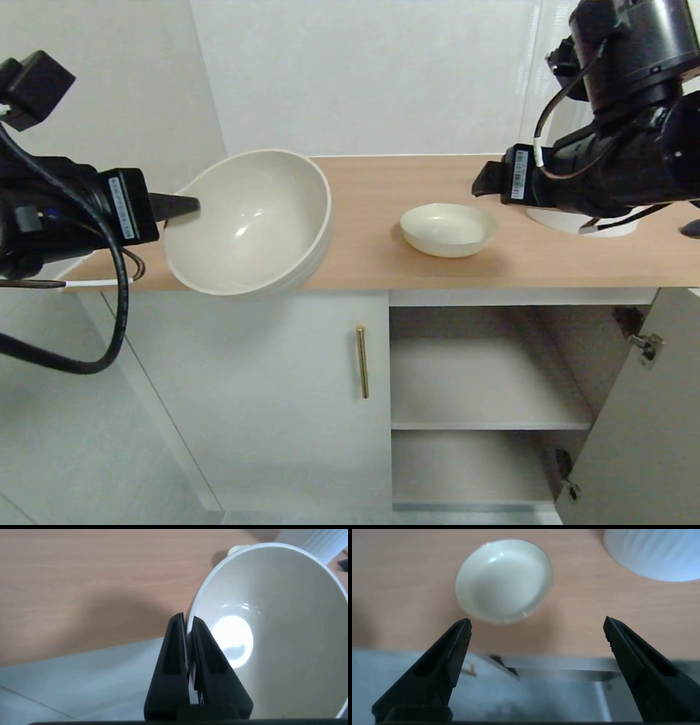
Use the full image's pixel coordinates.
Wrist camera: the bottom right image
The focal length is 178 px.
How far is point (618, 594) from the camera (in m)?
0.24
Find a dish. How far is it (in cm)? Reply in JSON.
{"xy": [504, 580], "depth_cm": 28.0}
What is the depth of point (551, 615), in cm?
24.6
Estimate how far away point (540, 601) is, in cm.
23.6
